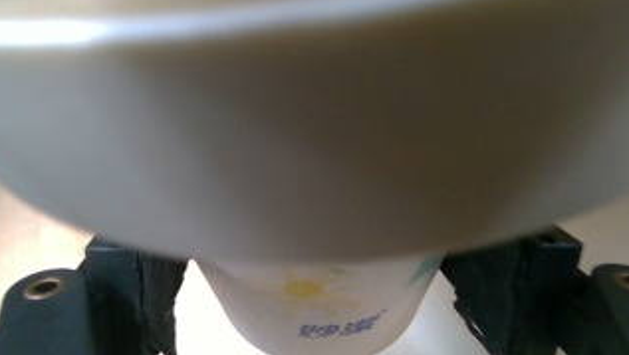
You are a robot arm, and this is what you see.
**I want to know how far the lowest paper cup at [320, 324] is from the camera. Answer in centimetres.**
The depth is 8.0 cm.

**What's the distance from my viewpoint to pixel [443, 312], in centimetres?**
Around 19.1 cm.

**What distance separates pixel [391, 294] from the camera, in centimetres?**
7.8 cm or so.

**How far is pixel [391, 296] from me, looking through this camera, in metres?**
I'd say 0.079 m.

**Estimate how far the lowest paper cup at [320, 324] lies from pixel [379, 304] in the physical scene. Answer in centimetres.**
Looks like 1.1 cm.

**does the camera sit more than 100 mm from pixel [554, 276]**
Nope

